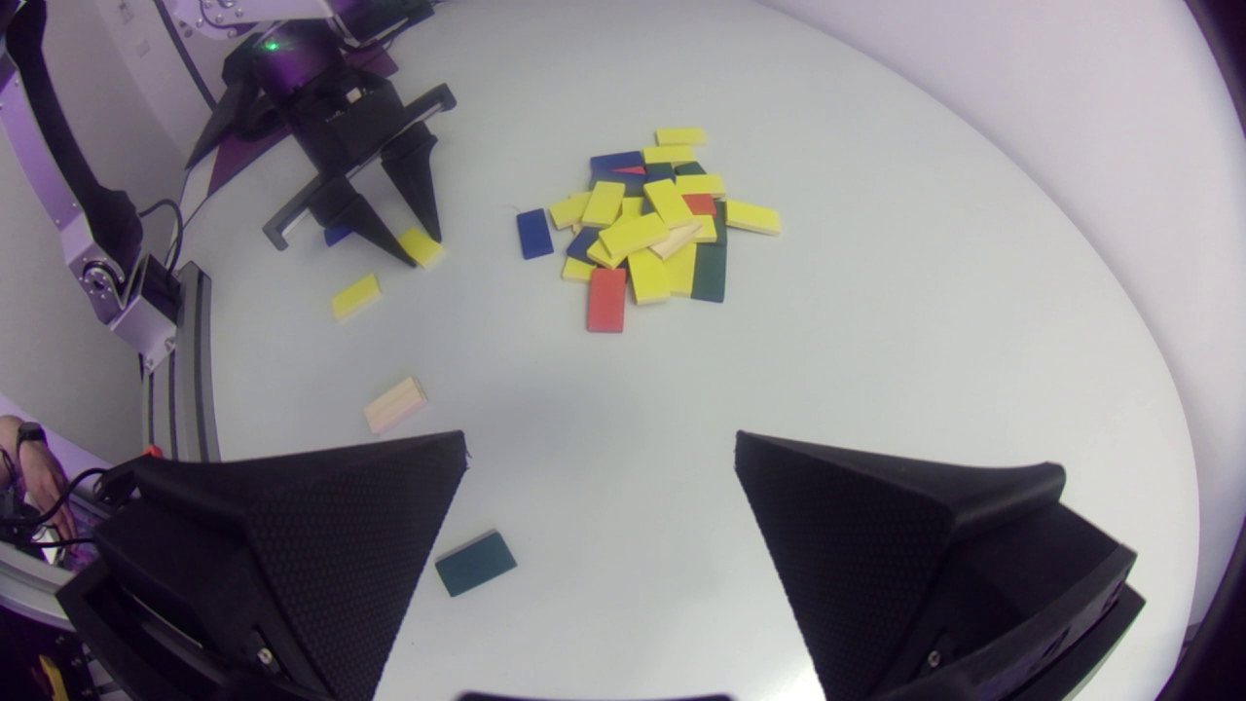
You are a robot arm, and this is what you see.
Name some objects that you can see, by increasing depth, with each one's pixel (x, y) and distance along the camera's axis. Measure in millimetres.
blue block: [488, 557], 207 mm
red block: [607, 286], 280 mm
dark green block: [710, 268], 287 mm
blue block: [577, 248], 295 mm
red block: [698, 203], 309 mm
blue block: [535, 240], 310 mm

